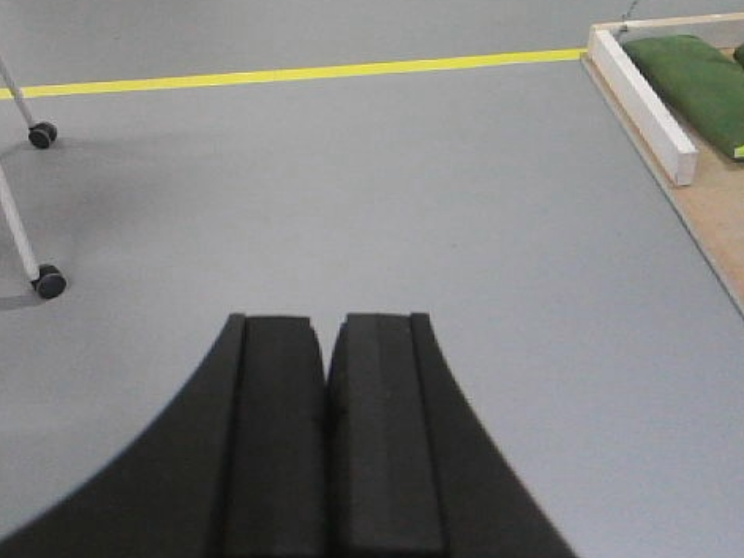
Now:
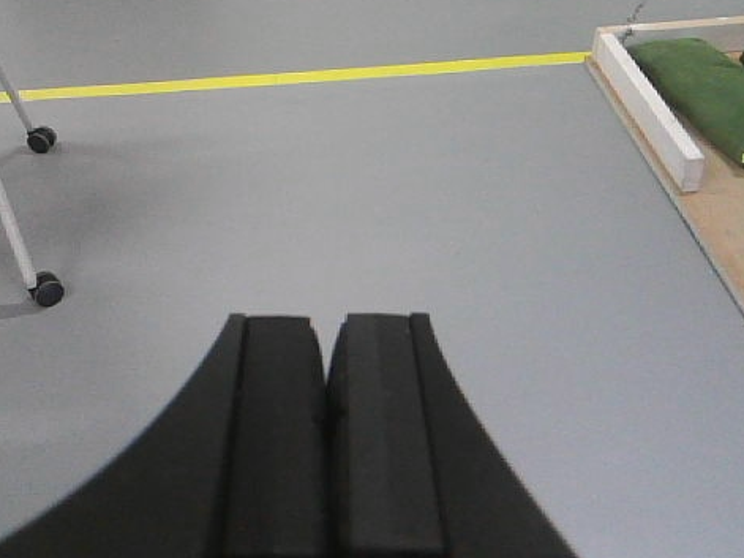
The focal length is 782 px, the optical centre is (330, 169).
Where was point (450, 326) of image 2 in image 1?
[447, 317]
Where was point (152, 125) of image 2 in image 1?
[152, 121]
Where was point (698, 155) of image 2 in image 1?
[692, 149]
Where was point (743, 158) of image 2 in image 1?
[735, 153]
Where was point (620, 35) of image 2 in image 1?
[615, 32]
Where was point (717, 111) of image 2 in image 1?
[711, 106]
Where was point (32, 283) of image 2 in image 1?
[34, 275]
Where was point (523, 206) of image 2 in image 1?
[519, 200]
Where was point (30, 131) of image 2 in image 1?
[32, 127]
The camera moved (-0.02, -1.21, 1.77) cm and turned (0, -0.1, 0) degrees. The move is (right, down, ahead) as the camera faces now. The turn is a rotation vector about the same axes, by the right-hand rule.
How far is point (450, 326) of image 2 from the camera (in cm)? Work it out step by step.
Same point in image 1: (447, 317)
Lens distortion: small
Without the rotation = (447, 317) rotated by (0, 0.1, 0) degrees = (448, 317)
Disparity in y = 317 - 326 = -9 px, too small to triangulate
Estimated depth ~ 127.8 cm
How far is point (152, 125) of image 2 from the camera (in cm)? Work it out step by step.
Same point in image 1: (152, 121)
Lens distortion: small
Without the rotation = (152, 121) rotated by (0, 0.1, 0) degrees = (153, 121)
Disparity in y = 121 - 125 = -4 px, too small to triangulate
Estimated depth ~ 184.1 cm
